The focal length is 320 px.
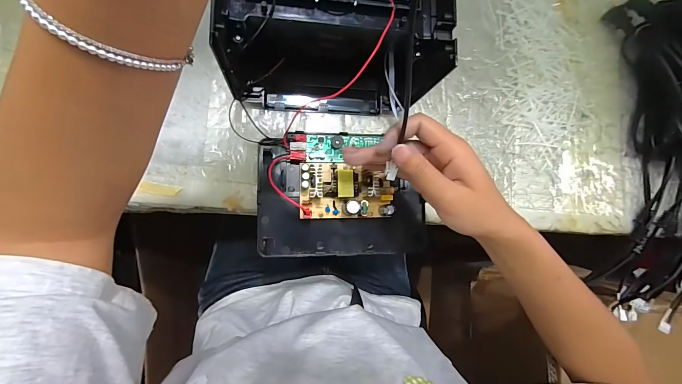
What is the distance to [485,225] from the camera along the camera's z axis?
25.5 centimetres

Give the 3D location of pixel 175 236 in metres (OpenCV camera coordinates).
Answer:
(-0.357, 0.095, 0.684)

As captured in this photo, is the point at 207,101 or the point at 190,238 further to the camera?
the point at 190,238

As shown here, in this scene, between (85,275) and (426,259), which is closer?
(85,275)

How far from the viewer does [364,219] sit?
0.35 m

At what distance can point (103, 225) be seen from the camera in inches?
7.95

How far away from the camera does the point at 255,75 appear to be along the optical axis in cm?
33.8

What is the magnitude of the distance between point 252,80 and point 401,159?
19.1 centimetres

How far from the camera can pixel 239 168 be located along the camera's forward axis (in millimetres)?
352

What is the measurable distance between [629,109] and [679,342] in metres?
0.43

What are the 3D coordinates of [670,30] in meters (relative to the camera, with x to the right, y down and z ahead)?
(0.420, -0.207, 0.405)

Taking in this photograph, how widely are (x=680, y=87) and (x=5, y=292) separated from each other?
2.163ft

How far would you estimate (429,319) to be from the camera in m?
0.93

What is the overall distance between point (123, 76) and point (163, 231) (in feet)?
2.02

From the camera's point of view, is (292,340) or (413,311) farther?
(413,311)

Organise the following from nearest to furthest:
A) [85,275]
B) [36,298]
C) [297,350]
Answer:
[36,298] → [85,275] → [297,350]

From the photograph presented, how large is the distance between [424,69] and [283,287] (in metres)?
0.36

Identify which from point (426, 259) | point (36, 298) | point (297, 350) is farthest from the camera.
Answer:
point (426, 259)

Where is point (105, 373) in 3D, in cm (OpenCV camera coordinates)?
(-14.3, 11.0, 19.2)

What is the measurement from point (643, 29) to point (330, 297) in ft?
1.82

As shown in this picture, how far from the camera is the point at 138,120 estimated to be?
0.16 m

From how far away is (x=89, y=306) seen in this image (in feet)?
0.61

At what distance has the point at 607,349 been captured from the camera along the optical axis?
0.29 metres
